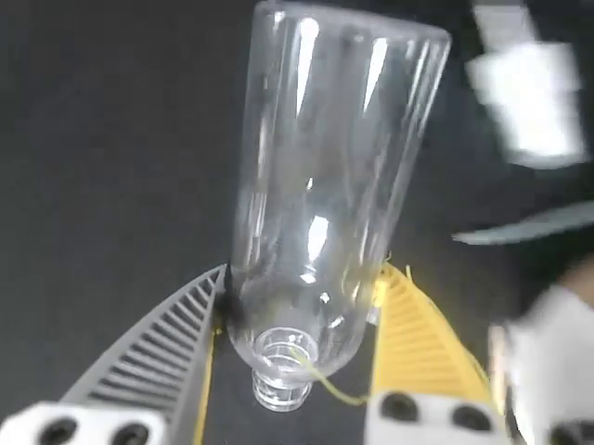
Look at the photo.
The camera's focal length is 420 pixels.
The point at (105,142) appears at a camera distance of 24.7cm.
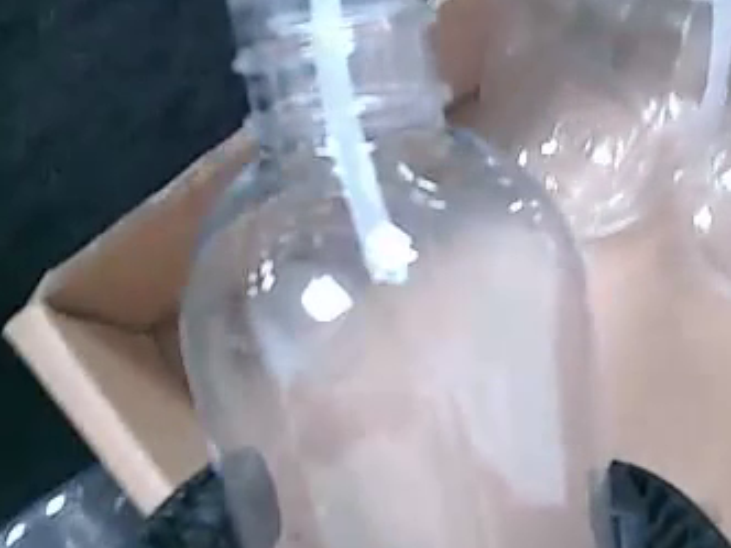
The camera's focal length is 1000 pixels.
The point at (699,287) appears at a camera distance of 20.4cm.
